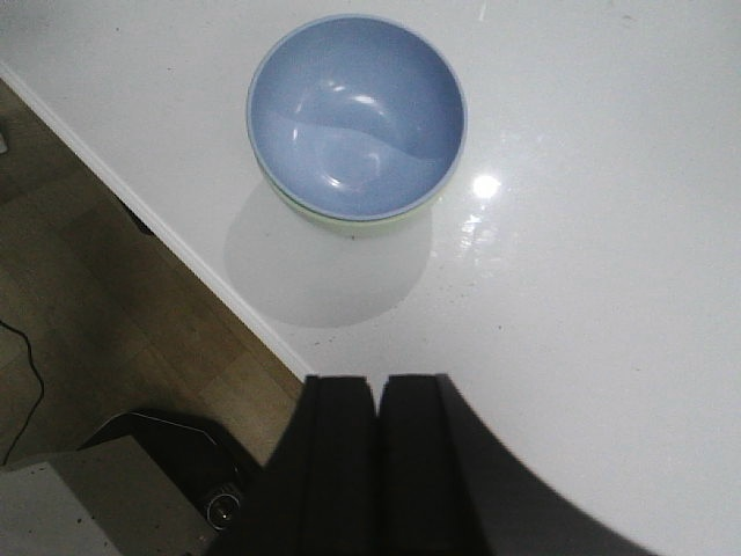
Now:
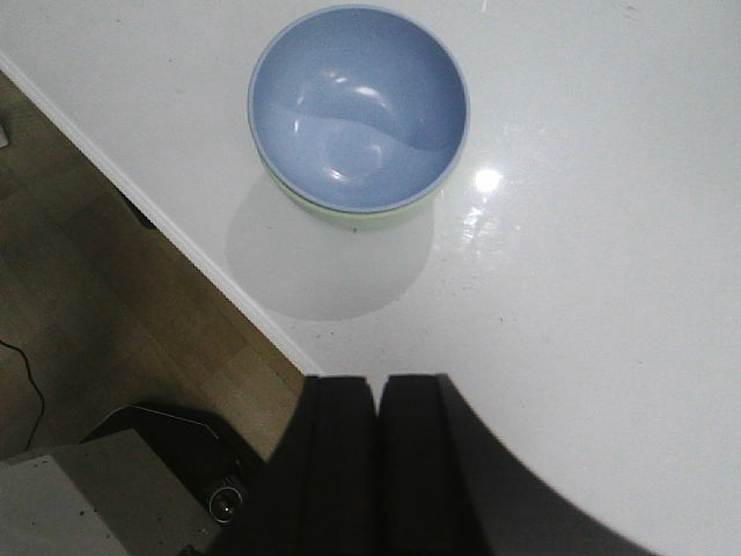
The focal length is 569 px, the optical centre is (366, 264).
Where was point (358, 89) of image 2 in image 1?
[356, 98]
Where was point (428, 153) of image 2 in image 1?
[426, 161]
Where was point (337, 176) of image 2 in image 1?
[335, 184]
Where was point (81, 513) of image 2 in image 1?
[79, 521]
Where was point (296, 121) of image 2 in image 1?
[295, 129]
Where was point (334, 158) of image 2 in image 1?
[332, 165]
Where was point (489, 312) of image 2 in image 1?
[487, 319]
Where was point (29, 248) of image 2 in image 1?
[28, 254]
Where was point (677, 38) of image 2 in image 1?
[674, 47]
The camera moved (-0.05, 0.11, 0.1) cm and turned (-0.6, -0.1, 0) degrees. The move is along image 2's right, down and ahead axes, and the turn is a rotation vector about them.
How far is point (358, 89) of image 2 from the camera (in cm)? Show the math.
Same point in image 1: (356, 98)
Lens distortion: small
Corrected for the turn = (356, 98) rotated by (0.6, 0.1, 0) degrees = (357, 92)
Parallax in y = 92 - 89 = 3 px, too small to triangulate
Estimated depth ≈ 40.8 cm
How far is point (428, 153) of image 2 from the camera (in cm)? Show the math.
Same point in image 1: (426, 161)
Lens distortion: small
Corrected for the turn = (426, 161) rotated by (0.6, 0.1, 0) degrees = (427, 155)
Parallax in y = 155 - 153 = 2 px, too small to triangulate
Estimated depth ≈ 38.5 cm
